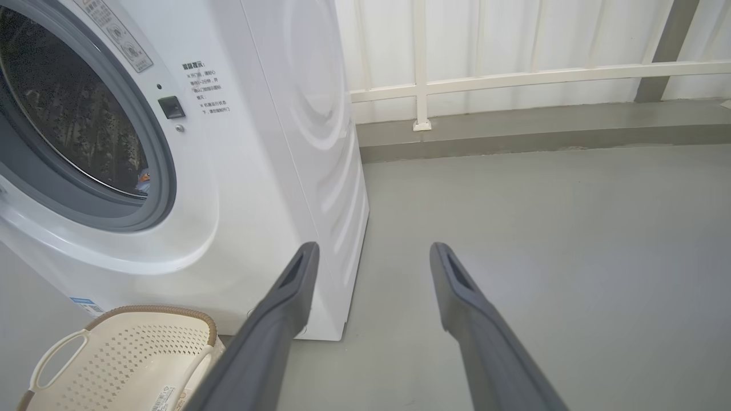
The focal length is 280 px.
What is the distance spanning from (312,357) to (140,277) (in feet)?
1.078

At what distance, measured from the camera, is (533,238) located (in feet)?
2.136

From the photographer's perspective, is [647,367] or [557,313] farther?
[557,313]

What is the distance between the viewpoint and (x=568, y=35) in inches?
34.65

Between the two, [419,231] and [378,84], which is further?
[378,84]

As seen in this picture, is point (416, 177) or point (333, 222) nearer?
point (333, 222)

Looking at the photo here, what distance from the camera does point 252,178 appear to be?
0.305 metres

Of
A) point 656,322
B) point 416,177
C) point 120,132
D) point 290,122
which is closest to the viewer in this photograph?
point 290,122

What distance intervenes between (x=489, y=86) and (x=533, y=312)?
30.82 inches

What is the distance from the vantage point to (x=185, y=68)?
0.800ft

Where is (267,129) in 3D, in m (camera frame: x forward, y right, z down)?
(0.291, -0.101, -0.079)

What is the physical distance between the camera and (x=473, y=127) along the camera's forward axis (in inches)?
40.84

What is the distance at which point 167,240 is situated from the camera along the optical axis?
418 mm

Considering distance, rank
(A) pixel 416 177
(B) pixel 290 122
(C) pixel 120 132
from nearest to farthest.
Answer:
(B) pixel 290 122, (C) pixel 120 132, (A) pixel 416 177

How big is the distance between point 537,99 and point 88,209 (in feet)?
4.429

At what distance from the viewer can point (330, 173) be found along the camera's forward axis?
48.3 cm

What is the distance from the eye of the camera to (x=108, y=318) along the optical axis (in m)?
0.501

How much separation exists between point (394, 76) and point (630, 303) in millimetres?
907

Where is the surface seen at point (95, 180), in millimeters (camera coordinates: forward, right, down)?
(461, -464, -42)

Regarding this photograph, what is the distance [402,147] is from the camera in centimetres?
102.3

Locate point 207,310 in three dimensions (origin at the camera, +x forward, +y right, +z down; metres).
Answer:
(0.493, -0.281, 0.193)

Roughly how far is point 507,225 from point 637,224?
0.289 meters

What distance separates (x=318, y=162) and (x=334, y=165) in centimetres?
8.1
